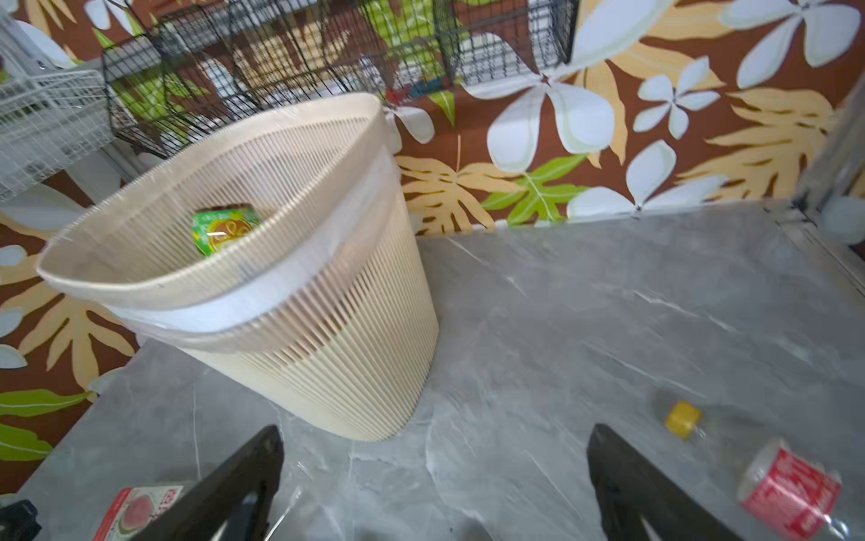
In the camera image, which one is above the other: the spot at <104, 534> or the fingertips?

the fingertips

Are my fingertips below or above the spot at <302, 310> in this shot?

below

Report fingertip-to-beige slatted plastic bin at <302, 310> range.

13.8 cm

